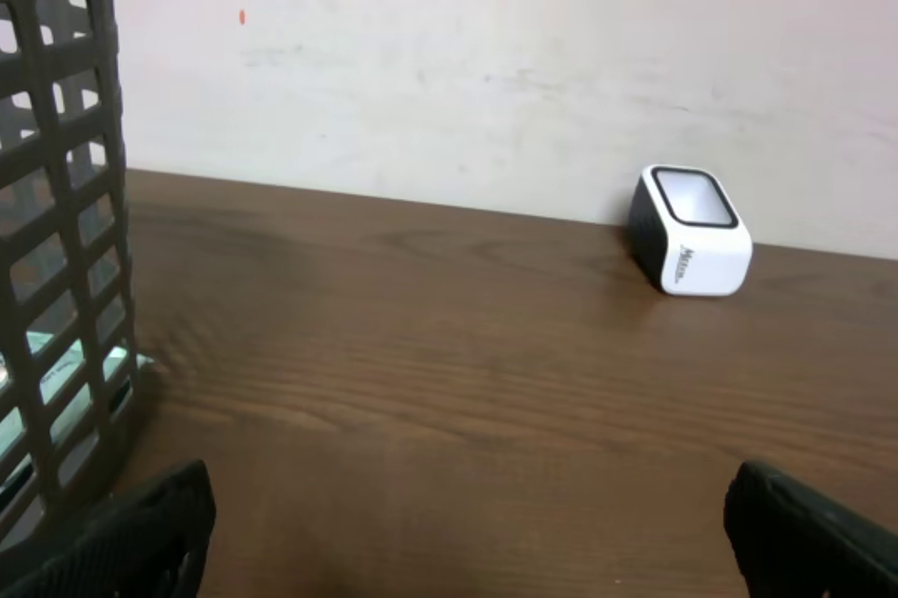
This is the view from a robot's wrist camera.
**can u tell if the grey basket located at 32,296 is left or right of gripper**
left

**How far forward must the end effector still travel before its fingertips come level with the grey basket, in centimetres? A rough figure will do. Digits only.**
8

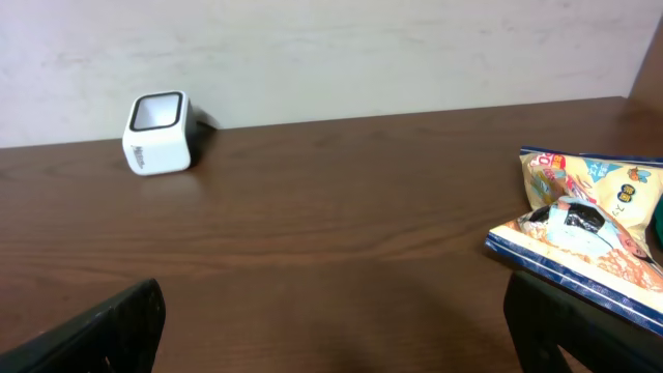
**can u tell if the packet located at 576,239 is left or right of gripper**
right

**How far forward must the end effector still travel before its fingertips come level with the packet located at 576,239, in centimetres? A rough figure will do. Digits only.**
14

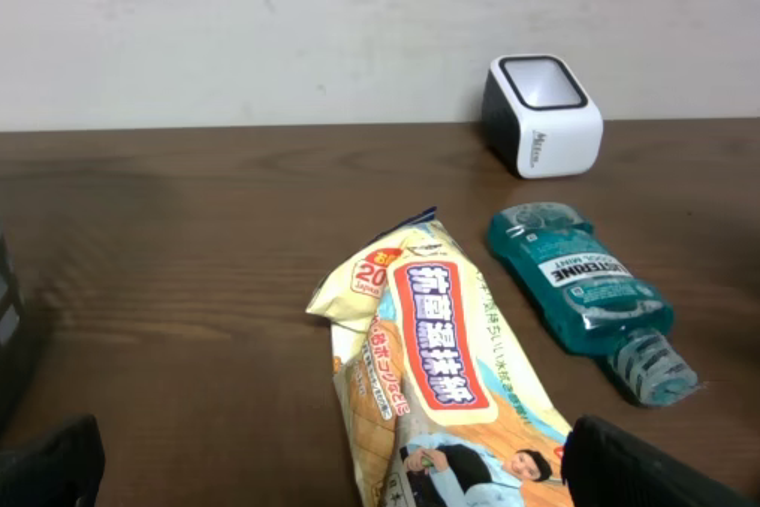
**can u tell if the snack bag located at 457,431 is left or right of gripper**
right

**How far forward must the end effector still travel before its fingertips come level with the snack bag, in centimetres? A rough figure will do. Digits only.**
9

